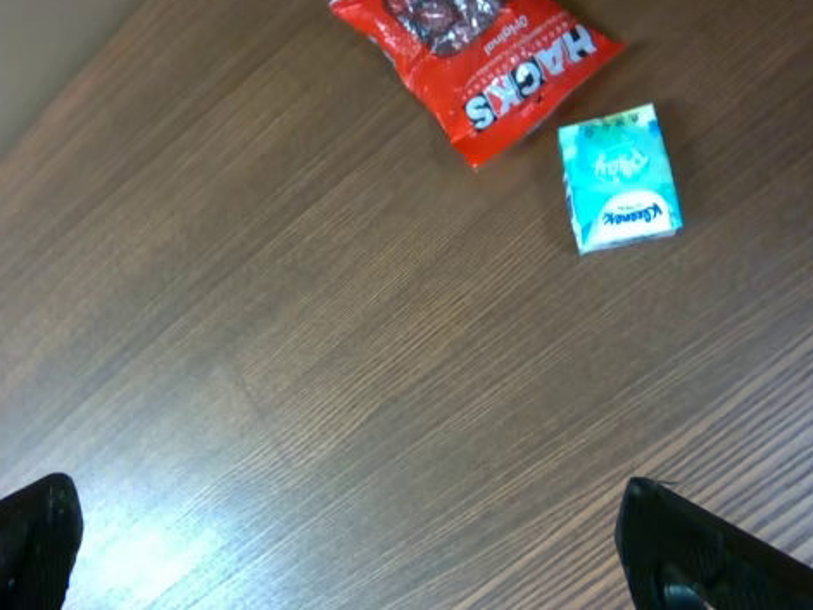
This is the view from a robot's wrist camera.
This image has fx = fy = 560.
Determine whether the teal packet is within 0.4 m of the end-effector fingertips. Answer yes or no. Yes.
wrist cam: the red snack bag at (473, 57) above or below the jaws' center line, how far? 0.062 m up.
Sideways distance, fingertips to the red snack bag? 0.077 m to the right.
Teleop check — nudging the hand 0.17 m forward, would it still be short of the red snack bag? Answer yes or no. Yes.
